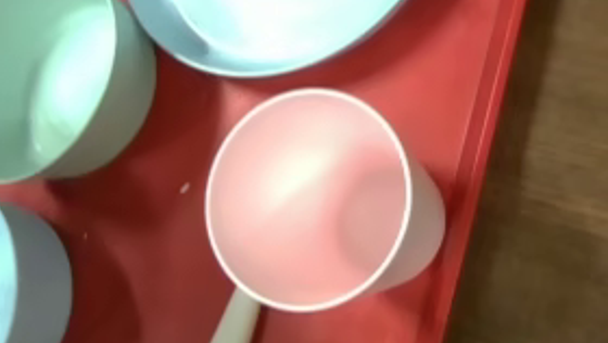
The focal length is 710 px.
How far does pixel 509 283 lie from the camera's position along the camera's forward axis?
290mm

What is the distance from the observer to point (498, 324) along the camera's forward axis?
0.947 ft

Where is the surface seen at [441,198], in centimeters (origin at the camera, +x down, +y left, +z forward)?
(1.2, -5.9, 29.6)

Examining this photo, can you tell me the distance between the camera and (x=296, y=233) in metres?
0.28

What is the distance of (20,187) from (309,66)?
185 mm

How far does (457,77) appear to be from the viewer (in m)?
0.31

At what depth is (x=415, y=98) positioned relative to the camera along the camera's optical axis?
12.66 inches

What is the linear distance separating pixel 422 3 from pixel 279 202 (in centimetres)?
12.3

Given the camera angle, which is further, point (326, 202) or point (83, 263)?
point (83, 263)

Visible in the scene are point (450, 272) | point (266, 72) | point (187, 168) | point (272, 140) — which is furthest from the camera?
point (187, 168)

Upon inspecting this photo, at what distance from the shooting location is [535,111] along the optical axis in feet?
0.97

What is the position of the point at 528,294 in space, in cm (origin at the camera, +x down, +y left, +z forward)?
(5.2, -9.4, 28.5)

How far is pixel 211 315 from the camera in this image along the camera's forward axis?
13.81 inches

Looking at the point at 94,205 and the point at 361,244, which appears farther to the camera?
the point at 94,205

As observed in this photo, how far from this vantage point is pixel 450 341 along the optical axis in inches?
11.70

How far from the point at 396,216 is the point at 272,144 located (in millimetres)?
73

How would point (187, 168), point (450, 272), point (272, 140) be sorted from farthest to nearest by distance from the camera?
1. point (187, 168)
2. point (450, 272)
3. point (272, 140)

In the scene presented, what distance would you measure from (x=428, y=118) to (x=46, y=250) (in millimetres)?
200

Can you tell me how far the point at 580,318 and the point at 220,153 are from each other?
0.511 feet

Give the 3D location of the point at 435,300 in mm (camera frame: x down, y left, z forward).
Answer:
(55, -57, 299)

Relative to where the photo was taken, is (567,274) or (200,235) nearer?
(567,274)

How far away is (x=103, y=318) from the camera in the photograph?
380mm

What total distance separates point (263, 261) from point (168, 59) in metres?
0.17
